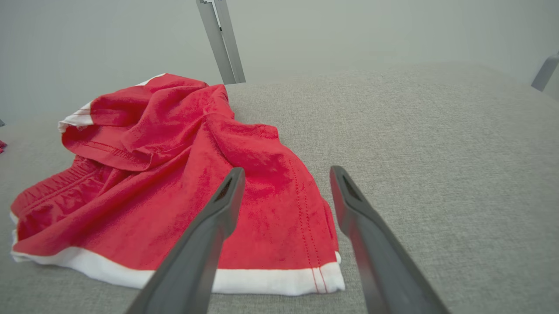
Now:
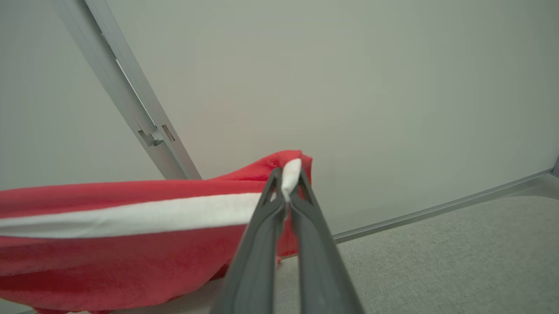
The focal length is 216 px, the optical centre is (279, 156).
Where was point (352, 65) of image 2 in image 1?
out of view
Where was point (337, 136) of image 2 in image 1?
[354, 10]
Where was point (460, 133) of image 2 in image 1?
[457, 31]
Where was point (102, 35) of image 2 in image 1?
out of view
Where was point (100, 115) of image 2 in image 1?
out of view
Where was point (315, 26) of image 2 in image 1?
out of view
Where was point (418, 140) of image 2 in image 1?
[420, 30]
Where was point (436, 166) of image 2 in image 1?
[429, 60]
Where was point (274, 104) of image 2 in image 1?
out of view
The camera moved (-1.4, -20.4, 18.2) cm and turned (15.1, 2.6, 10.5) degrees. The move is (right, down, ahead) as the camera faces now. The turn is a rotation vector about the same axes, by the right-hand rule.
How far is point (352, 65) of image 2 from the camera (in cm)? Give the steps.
Match in image 1: out of view, so can't triangulate
Depth by eye ~ 39.1 cm
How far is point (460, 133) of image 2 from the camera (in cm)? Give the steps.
Match in image 1: (457, 31)
Lens distortion: too large to triangulate
Depth by eye ~ 47.9 cm
